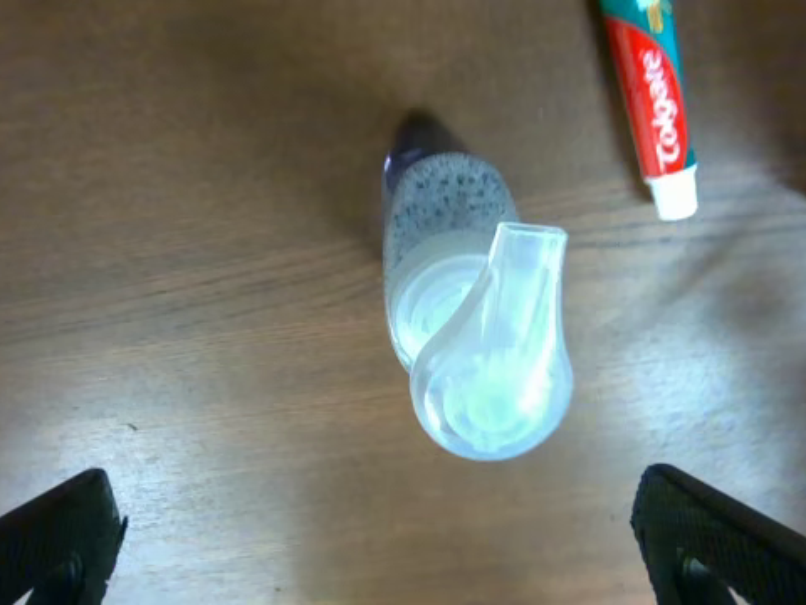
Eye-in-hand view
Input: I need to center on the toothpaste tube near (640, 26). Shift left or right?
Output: right
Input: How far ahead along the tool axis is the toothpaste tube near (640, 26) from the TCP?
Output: 179 millimetres
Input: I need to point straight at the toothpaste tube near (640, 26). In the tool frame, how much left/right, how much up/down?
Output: right 106 millimetres, up 77 millimetres
